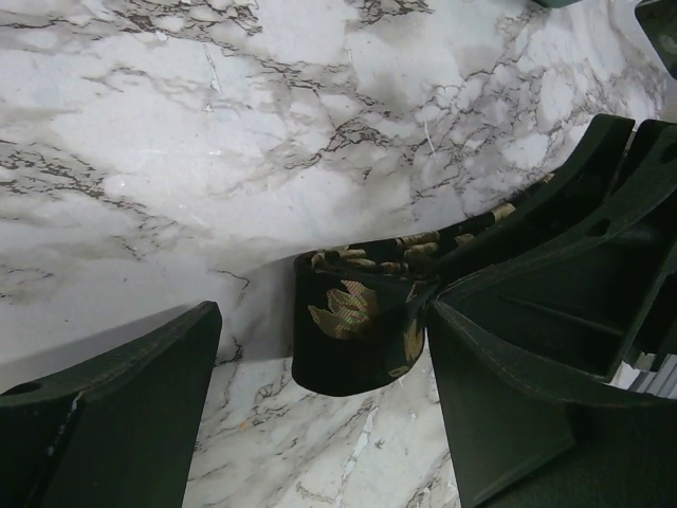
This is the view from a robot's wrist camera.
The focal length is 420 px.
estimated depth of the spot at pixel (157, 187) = 0.144 metres.
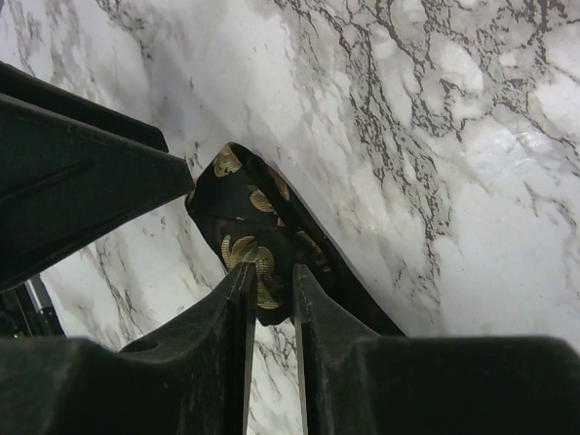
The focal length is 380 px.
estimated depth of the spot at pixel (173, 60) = 0.214 metres.
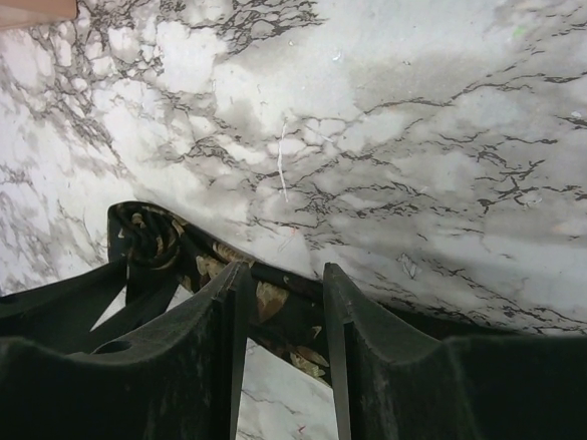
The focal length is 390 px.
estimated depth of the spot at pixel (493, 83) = 0.139 metres.
